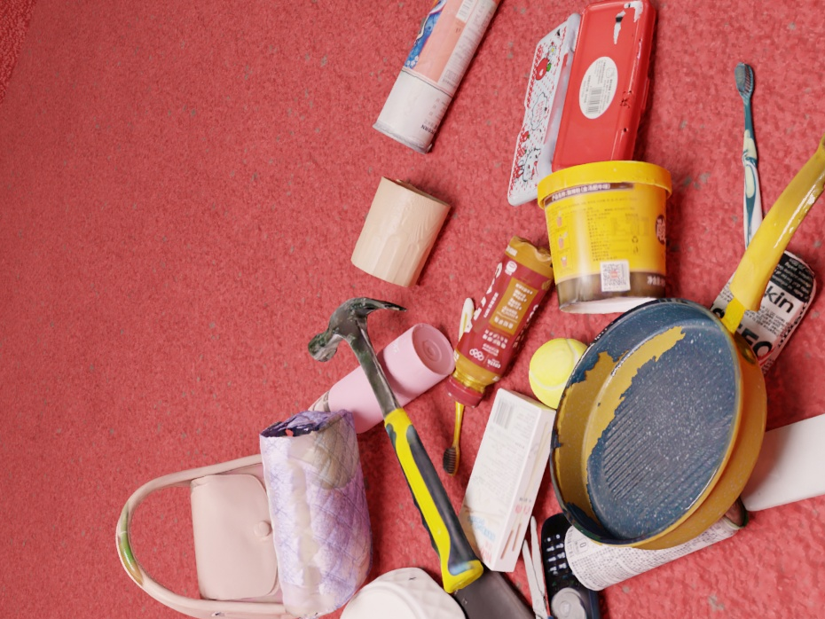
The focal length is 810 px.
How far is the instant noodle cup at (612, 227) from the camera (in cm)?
71.7
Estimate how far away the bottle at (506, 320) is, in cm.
81.6
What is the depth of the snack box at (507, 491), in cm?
77.9
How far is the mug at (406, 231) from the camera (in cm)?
94.5
